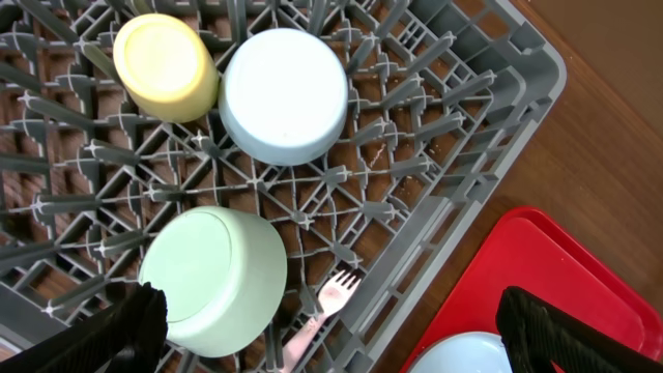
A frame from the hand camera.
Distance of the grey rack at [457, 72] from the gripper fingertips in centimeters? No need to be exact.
37 centimeters
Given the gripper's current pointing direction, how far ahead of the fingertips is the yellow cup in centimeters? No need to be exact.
16 centimeters
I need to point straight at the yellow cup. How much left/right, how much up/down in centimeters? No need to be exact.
left: 11 centimeters / up: 5 centimeters
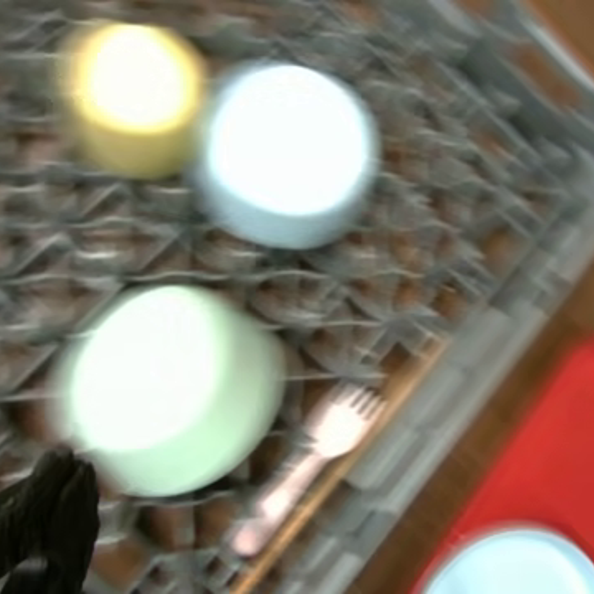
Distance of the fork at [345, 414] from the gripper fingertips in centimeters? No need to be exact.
25 centimeters
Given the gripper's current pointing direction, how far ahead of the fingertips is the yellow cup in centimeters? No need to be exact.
22 centimeters
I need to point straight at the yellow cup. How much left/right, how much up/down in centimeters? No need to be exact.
left: 12 centimeters / up: 6 centimeters
